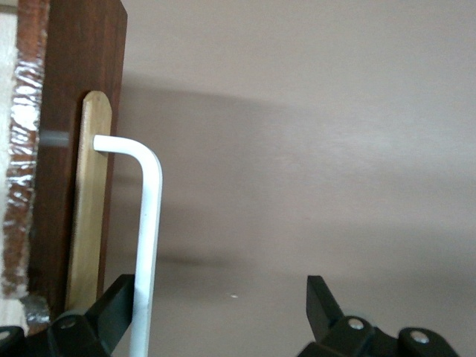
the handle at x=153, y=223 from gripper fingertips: 6.0 cm.
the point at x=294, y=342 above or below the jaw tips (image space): Below.
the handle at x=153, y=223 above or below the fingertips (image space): Above.
